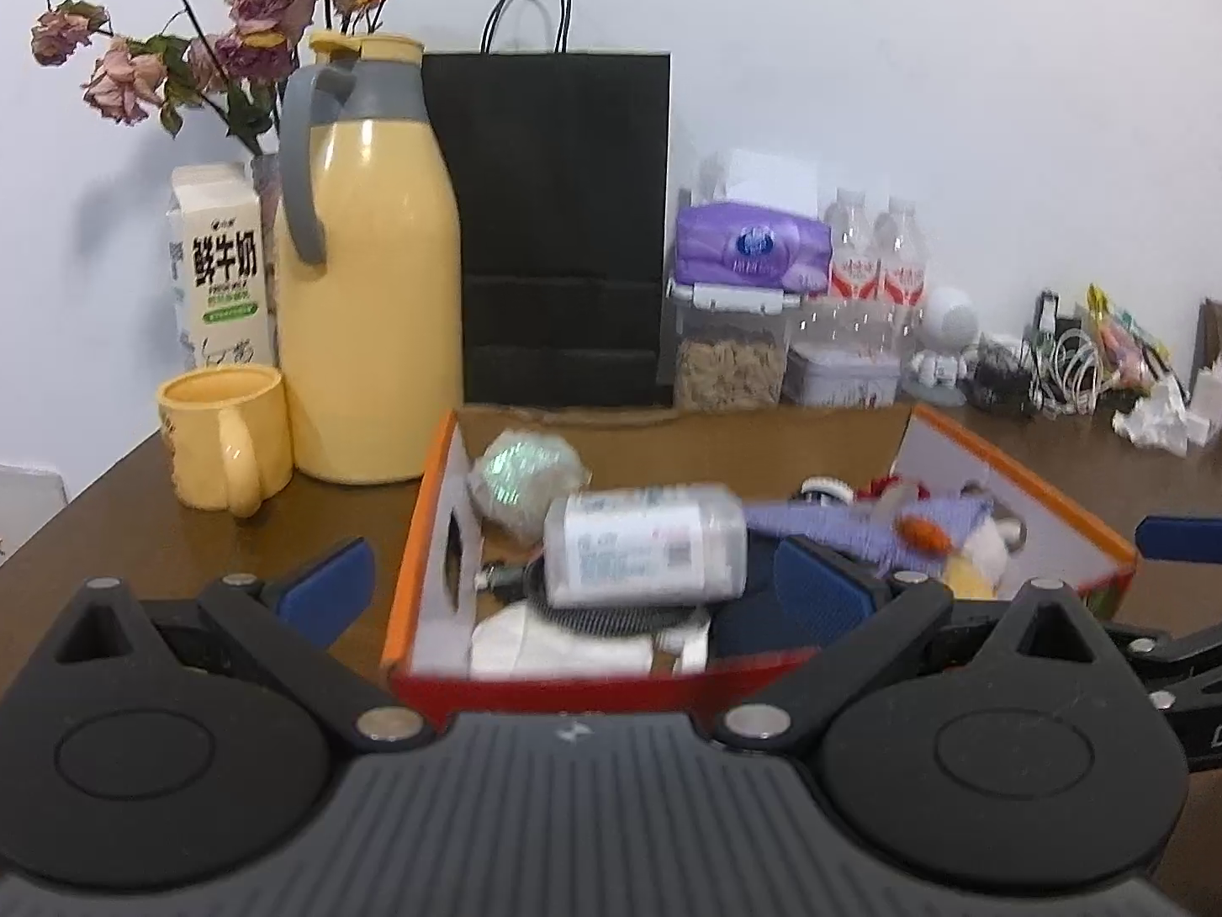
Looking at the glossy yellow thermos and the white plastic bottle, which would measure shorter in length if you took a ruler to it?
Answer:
The white plastic bottle.
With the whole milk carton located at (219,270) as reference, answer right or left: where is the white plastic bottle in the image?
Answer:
Right.
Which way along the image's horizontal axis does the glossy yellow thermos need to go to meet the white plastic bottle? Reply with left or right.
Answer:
Right.
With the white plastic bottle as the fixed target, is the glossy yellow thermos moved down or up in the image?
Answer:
Down.
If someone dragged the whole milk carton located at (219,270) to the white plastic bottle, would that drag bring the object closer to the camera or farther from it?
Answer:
Closer.
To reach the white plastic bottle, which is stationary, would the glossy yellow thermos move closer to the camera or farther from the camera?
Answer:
Closer.
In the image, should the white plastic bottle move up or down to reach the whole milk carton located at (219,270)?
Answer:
Up.
